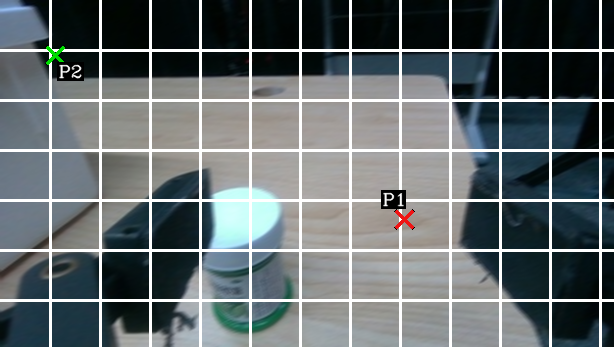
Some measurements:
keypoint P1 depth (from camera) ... 20.2cm.
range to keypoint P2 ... 197.3cm.
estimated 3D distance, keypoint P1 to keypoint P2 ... 253.8cm.
